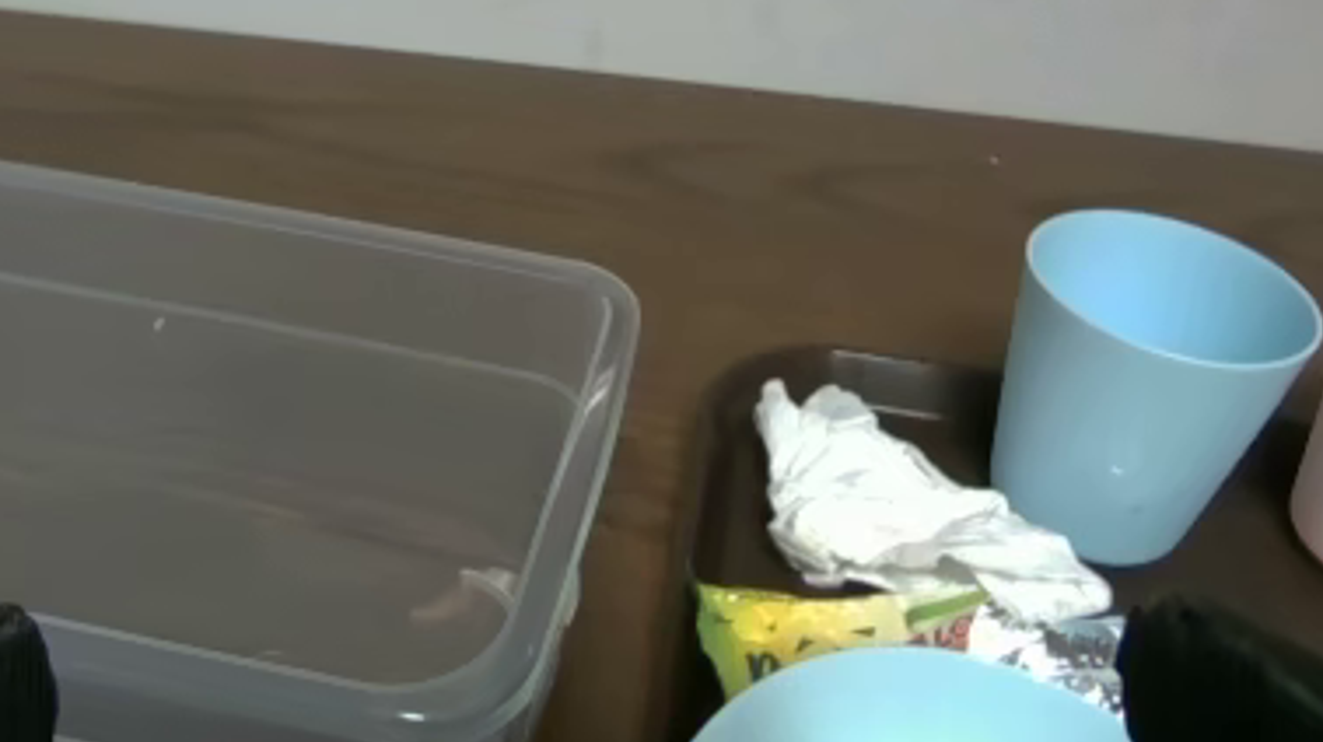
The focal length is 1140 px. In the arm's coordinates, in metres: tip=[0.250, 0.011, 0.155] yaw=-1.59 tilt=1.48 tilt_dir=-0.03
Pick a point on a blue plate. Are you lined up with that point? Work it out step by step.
Blue plate: at (883, 733)
Going straight down, the gripper lands: below the image
Offset right in the image ≈ 0.073 m
Offset up in the image ≈ 0.086 m
Image right, in the arm's axes = (cos(yaw), sin(yaw)) = (cos(-1.59), sin(-1.59)) = (-0.019, -1.000)
Image up, in the arm's axes = (-sin(yaw), cos(yaw)) = (1.000, -0.019)
Move = offset right * image right + offset up * image up = 0.073 * (-0.019, -1.000) + 0.086 * (1.000, -0.019) = (0.085, -0.075) m
New position = tip + move = (0.250, 0.011) + (0.085, -0.075) = (0.335, -0.064) m
Distance to move = sqrt(0.085^2 + (-0.075)^2) = 0.113 m
Lined up (within 0.02 m)? 0.113 >= 0.02, so no
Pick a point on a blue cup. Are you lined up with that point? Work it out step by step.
Blue cup: at (1163, 432)
Going straight down, the gripper lands: below the image
Offset right in the image ≈ 0.157 m
Offset up in the image ≈ 0.160 m
Image right, in the arm's axes = (cos(yaw), sin(yaw)) = (cos(-1.59), sin(-1.59)) = (-0.019, -1.000)
Image up, in the arm's axes = (-sin(yaw), cos(yaw)) = (1.000, -0.019)
Move = offset right * image right + offset up * image up = 0.157 * (-0.019, -1.000) + 0.160 * (1.000, -0.019) = (0.157, -0.160) m
New position = tip + move = (0.250, 0.011) + (0.157, -0.160) = (0.407, -0.149) m
Distance to move = sqrt(0.157^2 + (-0.160)^2) = 0.224 m
Lined up (within 0.02 m)? 0.224 >= 0.02, so no
